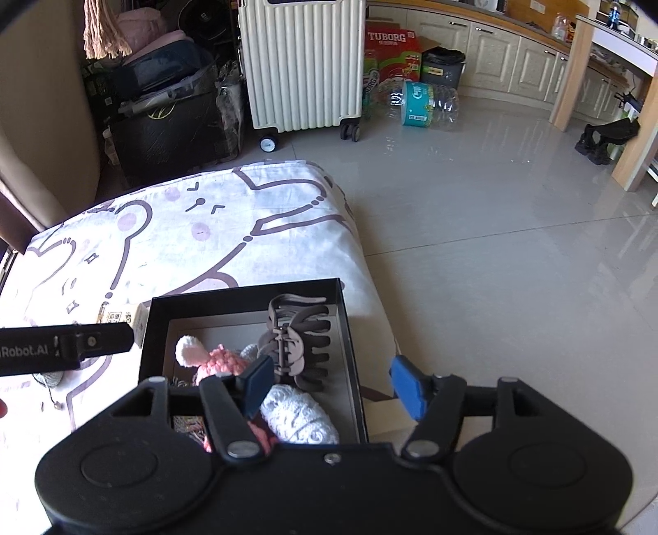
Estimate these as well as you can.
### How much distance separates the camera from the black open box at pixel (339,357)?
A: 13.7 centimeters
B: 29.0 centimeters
B

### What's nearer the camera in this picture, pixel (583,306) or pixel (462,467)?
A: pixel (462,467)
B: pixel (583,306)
A

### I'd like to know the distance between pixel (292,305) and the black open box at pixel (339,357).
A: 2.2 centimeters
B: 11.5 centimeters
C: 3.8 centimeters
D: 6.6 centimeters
D

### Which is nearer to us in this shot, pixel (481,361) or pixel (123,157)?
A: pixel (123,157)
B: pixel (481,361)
B

